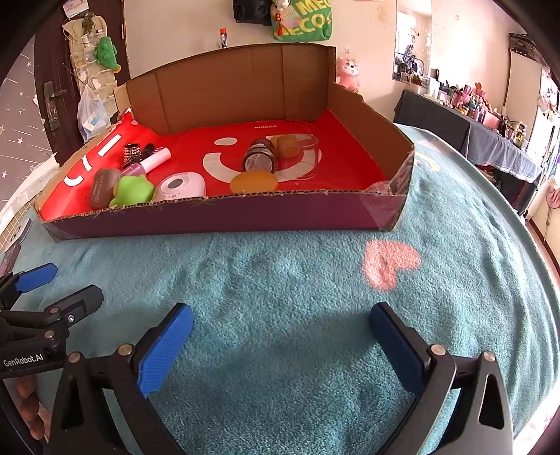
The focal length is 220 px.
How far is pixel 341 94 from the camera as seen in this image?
208 millimetres

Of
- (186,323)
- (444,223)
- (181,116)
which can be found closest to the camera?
(186,323)

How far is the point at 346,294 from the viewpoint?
0.388 feet

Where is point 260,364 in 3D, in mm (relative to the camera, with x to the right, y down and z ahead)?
(-10, 59, 93)

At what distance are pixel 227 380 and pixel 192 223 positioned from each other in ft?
0.334

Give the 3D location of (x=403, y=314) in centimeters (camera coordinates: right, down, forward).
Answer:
(7.2, 4.2, 10.5)

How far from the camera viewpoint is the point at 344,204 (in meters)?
0.121

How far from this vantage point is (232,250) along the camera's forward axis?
0.466ft

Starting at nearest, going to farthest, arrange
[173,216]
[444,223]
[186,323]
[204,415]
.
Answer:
[204,415] < [186,323] < [173,216] < [444,223]

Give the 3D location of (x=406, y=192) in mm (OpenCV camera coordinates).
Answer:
(78, -32, 114)

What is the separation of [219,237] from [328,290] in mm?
84

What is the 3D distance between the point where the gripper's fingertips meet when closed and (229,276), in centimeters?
3.6

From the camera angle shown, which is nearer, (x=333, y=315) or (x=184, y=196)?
(x=333, y=315)

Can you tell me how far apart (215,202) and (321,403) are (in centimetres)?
11.9

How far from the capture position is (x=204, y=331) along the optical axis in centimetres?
10.4

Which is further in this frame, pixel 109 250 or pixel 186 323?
pixel 109 250

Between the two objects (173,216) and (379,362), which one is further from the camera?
(173,216)

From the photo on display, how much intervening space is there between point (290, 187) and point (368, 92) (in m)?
1.395

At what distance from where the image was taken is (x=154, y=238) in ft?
0.501

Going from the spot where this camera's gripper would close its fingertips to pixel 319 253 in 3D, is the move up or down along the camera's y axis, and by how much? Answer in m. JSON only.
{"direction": "up", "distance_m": 0.030}

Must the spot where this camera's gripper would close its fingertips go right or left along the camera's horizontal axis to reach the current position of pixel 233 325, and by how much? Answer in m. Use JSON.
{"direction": "left", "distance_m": 0.026}

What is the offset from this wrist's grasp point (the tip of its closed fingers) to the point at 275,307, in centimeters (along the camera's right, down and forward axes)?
(-0.4, -0.1, -1.5)

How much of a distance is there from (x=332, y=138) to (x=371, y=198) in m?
0.165

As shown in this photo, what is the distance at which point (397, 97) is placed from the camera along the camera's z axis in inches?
41.89

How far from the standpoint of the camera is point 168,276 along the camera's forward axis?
129 millimetres

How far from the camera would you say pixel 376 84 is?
101.0cm

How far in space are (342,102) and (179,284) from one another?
25.7cm
